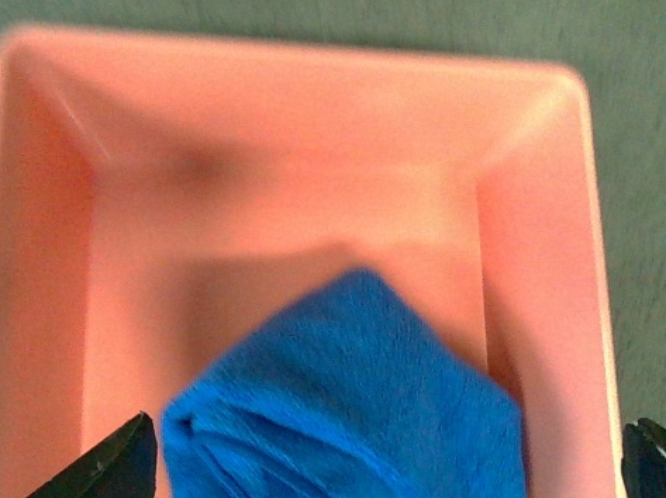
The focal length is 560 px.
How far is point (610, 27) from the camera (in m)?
0.388
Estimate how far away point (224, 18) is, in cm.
33.8
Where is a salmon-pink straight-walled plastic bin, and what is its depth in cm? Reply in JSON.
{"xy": [182, 182], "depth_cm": 31.5}
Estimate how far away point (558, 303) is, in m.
0.261
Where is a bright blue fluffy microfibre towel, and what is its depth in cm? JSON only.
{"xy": [338, 445], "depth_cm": 22.5}
